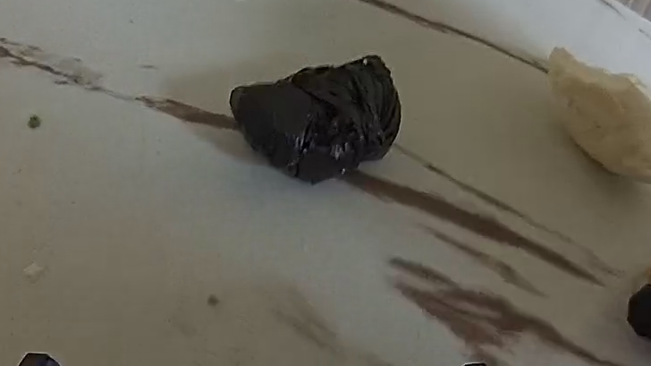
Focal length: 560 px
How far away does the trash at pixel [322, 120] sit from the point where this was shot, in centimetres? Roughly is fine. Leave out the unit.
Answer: 18
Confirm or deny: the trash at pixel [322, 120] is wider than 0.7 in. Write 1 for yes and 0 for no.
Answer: 1
